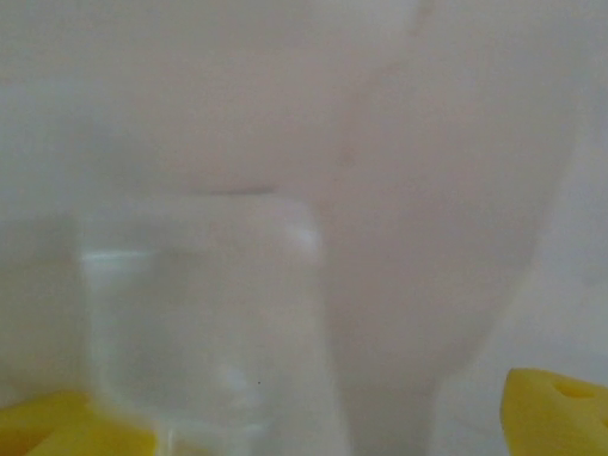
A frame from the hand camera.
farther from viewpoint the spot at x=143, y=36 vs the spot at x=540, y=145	The spot at x=540, y=145
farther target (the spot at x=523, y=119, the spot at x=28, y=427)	The spot at x=523, y=119
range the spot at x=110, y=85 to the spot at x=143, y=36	1.6 cm
